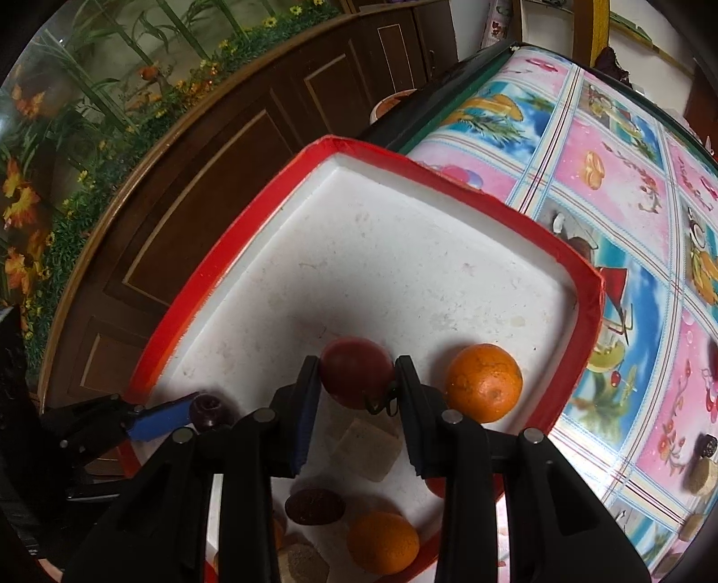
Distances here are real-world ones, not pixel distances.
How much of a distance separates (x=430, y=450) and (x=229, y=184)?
0.878 m

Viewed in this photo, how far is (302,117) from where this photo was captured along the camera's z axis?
2.657 feet

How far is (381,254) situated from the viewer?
16.1 cm

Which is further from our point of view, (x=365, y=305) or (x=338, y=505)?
(x=365, y=305)

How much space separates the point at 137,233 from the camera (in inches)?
22.21

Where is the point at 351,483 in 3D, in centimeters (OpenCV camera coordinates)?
(-0.2, 9.9, 12.1)

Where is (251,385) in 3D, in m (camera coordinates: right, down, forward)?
(-0.063, 0.054, 0.153)

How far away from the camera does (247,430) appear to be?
0.232ft

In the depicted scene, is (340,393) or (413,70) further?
(413,70)

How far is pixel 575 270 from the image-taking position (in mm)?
112

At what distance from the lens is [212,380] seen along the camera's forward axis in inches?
6.30

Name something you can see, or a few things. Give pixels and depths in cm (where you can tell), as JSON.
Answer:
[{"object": "red tomato", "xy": [357, 376], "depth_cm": 10.5}, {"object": "desk", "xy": [628, 252]}]

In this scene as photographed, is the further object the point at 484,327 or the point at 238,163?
the point at 238,163

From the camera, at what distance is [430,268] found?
15.2 centimetres

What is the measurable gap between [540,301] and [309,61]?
99.8cm

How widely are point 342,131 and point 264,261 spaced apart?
1045mm

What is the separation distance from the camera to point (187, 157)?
582 mm

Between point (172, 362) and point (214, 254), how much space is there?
0.088 m
